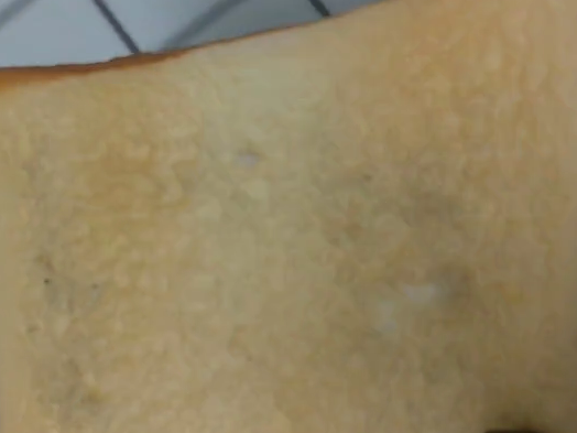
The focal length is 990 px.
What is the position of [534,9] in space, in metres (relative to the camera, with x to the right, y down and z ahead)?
(0.026, -0.022, 0.110)

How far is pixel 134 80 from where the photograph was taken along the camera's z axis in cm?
13.7

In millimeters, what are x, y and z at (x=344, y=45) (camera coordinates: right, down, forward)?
(7, -21, 122)

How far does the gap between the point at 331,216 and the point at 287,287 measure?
0.036ft

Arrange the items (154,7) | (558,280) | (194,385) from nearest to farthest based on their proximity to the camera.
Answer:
(558,280)
(194,385)
(154,7)

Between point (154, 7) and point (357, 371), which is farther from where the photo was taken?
point (154, 7)

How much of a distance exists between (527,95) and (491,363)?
29 millimetres

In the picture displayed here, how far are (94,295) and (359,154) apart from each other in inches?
1.77

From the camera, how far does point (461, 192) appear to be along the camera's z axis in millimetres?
114

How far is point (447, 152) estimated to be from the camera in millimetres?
115

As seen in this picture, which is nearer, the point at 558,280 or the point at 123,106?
the point at 558,280

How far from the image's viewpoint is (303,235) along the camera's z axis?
0.414 ft

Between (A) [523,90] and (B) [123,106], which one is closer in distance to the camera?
(A) [523,90]

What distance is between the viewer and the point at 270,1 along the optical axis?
0.287 m

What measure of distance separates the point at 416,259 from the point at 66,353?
0.056 meters

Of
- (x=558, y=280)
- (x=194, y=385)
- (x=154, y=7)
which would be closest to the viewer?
(x=558, y=280)

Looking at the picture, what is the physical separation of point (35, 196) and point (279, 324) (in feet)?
0.140

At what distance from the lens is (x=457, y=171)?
0.375 ft

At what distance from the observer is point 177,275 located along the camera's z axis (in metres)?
0.135

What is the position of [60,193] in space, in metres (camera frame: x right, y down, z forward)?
(-0.033, -0.003, 0.142)

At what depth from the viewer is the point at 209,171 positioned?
132 millimetres

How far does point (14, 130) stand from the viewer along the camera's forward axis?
14.5 centimetres

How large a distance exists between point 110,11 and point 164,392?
0.184 m
